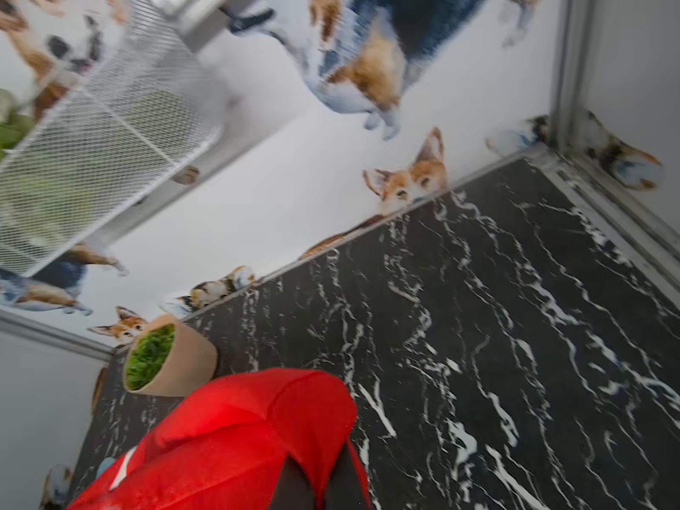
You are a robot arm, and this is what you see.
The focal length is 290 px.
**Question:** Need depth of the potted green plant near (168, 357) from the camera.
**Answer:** 47.8 cm

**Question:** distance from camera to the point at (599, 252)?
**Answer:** 39.3 cm

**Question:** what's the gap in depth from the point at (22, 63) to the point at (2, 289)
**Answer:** 26.6 cm

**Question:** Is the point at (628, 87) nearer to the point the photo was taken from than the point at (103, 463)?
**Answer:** Yes

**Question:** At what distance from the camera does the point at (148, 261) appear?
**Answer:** 60.2 cm

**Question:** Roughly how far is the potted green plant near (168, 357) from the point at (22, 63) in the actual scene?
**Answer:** 41.8 cm

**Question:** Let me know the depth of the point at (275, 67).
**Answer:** 36.3 cm

